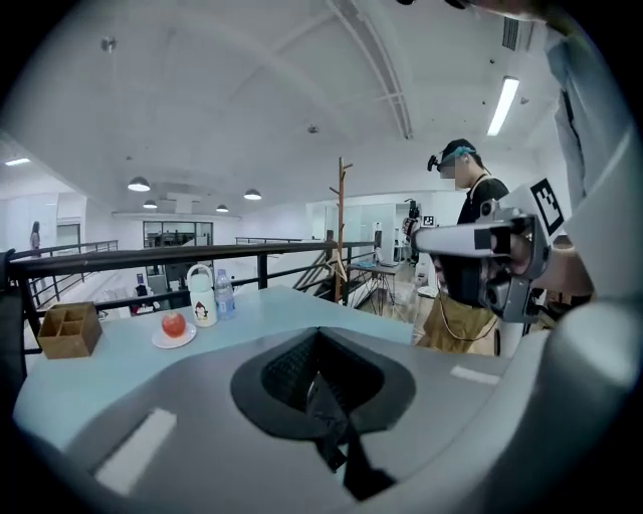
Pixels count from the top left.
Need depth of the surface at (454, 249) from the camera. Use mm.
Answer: 118
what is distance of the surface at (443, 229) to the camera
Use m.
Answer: 0.124
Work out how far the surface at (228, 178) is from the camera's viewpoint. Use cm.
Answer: 461.2
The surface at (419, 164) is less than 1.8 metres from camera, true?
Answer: no
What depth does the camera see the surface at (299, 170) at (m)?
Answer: 4.241
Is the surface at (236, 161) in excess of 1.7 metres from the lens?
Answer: yes
